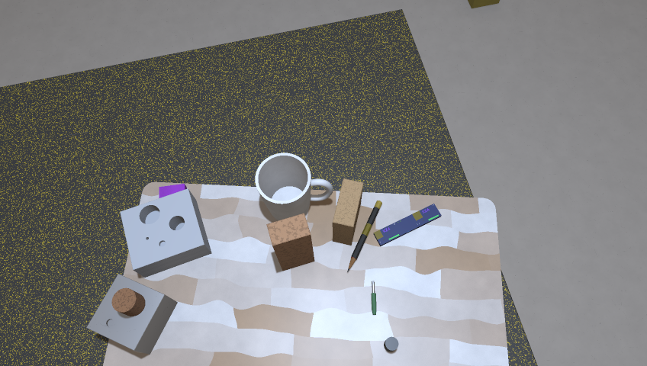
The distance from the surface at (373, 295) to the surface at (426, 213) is 15.1cm.
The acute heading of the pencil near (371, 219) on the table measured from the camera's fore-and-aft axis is 28 degrees.
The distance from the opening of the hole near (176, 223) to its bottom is 3.1cm.
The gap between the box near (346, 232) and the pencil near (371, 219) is 0.7cm.
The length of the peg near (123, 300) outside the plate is 3.4cm.
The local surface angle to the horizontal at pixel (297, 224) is 0 degrees.
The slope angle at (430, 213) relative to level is 0 degrees.
